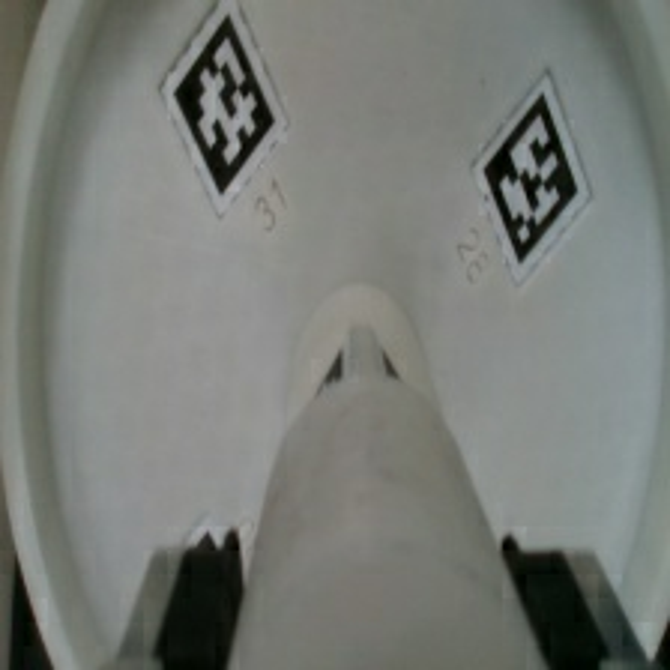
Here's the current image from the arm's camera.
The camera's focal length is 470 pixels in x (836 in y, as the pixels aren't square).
Operator: Which is the more distant of the surface at (x=566, y=569) and the surface at (x=629, y=234)? Answer in a sentence.
Robot: That would be the surface at (x=629, y=234).
Operator: Looking at this photo, what's the depth of the surface at (x=67, y=372) (cm)? Roughly is fine. Answer in a sentence.
Robot: Its depth is about 14 cm.
Operator: How far from the camera would you say the surface at (x=617, y=641) is (cm)? Roughly is fine. Answer in a sentence.
Robot: It's 7 cm away.
Operator: Can you tell how far the surface at (x=79, y=638) is from the camera (cm)? Roughly is fine. Tell me briefly.
Robot: Maybe 15 cm.
Operator: What distance separates the surface at (x=551, y=309) from the camera (cm)? Roughly is fine. Answer in a sentence.
Robot: Its depth is about 14 cm.
